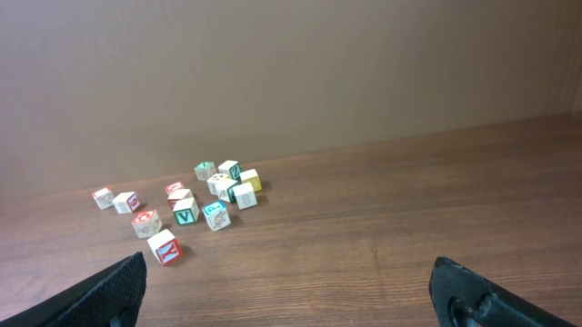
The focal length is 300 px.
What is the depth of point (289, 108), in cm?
59.9
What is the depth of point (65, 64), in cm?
57.3
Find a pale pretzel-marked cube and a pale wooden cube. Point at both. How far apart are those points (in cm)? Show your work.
Pale pretzel-marked cube: at (243, 190), depth ≈ 47.7 cm
Pale wooden cube: at (215, 212), depth ≈ 43.3 cm
Difference across the image ≈ 4.5 cm
Depth difference = 47.7 − 43.3 = 4.4 cm
Straight-line distance = √(difference across the image² + depth difference²) = √(4.5² + 4.4²) = 6.3 cm
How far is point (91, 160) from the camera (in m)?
0.67
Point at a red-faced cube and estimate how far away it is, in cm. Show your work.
Location: (162, 242)
Opposite edges: (157, 233), (173, 260)
Apparent size = √((173 − 157)² + (260 − 233)²) = 31 px
Physical size ≈ 4.3 cm
Distance = focal length × physical size / apparent size = 300 × 4.3 / 31 = 41.6 cm
